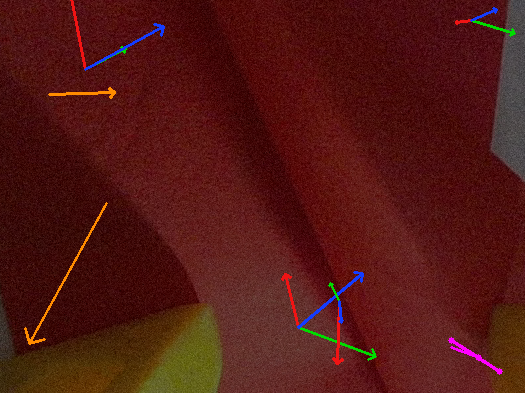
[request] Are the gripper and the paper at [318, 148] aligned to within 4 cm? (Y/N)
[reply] Y
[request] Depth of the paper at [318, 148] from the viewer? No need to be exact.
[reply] The camera is 9 cm from the paper at [318, 148].
